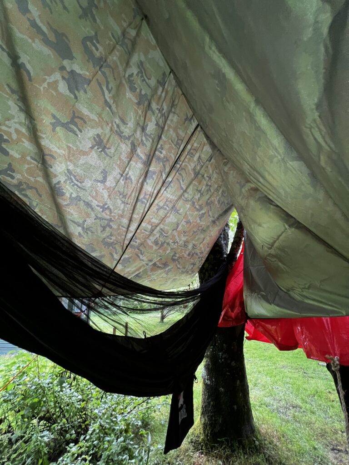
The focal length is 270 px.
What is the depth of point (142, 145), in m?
0.825
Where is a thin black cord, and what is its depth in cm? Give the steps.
Position in the image: (151, 205)
Edge pixels: (95, 298), (197, 124)
Apparent size = sqrt((197 - 95)^2 + (298 - 124)^2) = 202 px
Physical size ≈ 70.0 cm
Distance = focal length * physical size / apparent size = 270 * 70.0 / 202 = 93.6 cm
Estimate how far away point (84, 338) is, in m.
0.767
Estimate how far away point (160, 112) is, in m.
0.813
